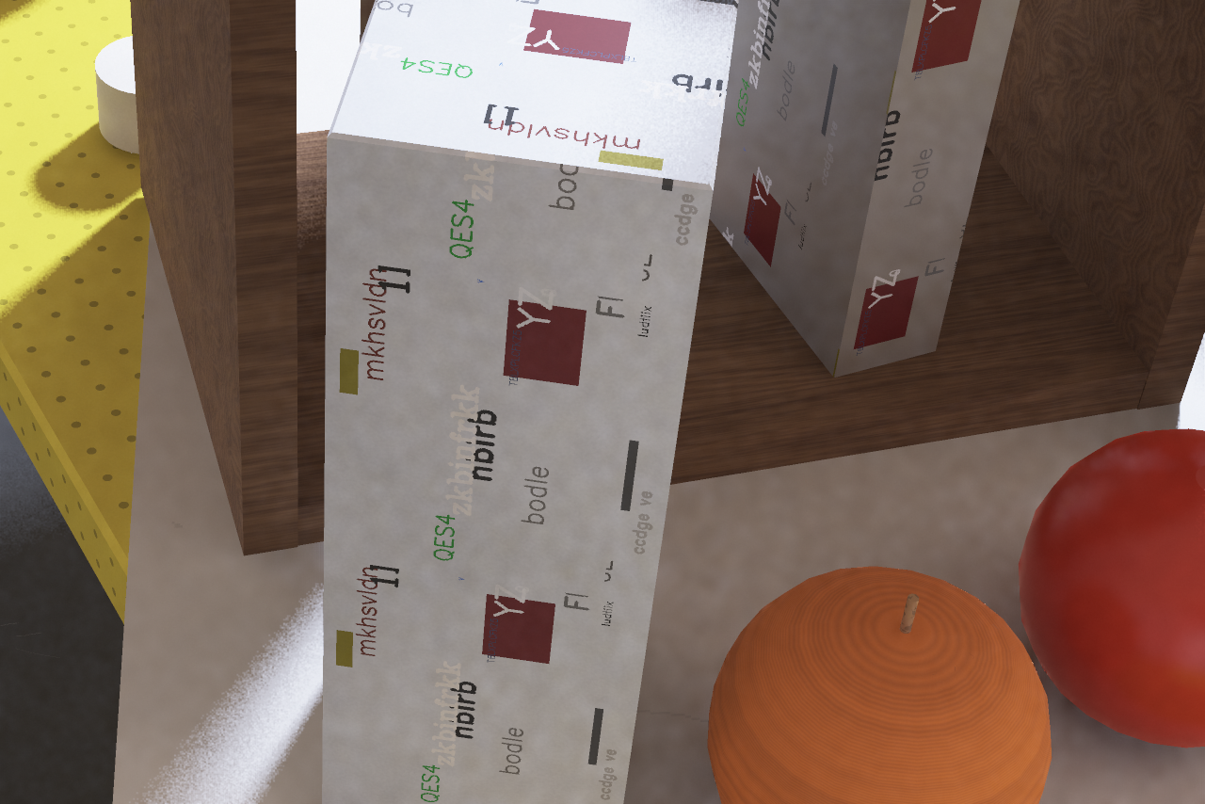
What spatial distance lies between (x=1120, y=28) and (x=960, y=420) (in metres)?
0.121

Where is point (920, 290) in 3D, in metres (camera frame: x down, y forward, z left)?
(-0.031, 0.653, -0.089)

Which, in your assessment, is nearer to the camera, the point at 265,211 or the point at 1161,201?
the point at 265,211

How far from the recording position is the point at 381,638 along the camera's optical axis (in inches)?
19.91

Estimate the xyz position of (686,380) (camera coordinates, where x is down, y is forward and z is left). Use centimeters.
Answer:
(-0.6, 65.6, -2.4)

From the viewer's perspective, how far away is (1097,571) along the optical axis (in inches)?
21.74

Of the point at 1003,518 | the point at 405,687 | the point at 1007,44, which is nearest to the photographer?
the point at 405,687

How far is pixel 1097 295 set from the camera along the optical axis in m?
0.699

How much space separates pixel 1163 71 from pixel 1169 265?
0.180 ft

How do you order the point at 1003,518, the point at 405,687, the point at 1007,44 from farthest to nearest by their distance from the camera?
the point at 1003,518 → the point at 1007,44 → the point at 405,687

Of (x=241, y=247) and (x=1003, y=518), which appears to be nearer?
(x=241, y=247)

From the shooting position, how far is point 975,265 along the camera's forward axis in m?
0.707

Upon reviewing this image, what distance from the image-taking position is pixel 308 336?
656 millimetres

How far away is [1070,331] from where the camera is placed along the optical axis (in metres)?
0.687

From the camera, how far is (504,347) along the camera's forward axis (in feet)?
1.464

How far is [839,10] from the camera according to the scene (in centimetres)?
61.0

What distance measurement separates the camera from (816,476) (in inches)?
25.70

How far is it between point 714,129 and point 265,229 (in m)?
0.150

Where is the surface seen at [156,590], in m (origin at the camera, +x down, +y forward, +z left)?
(0.049, 0.600, 0.115)

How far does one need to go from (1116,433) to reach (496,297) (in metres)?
0.295

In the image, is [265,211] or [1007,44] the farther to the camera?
[1007,44]

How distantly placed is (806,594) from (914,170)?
0.144 m

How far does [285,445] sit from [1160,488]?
0.216 metres
